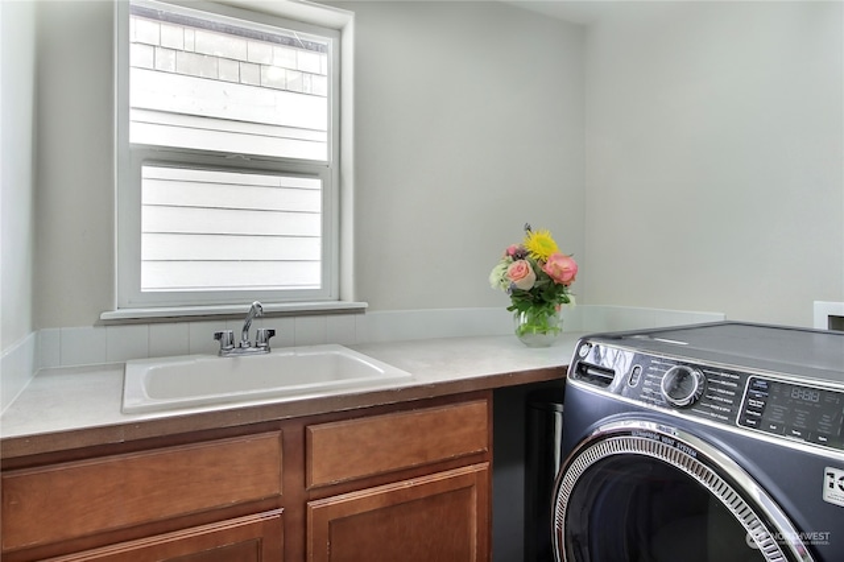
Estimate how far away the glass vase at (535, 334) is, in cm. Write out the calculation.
Opposite edges: (515, 329), (561, 329)
True size: about 17.3 cm
Apparent size = 561 - 515 = 46 px
Focal length: about 490 px
Depth = focal length * true size / apparent size = 490 * 17.3 / 46 = 184.3 cm
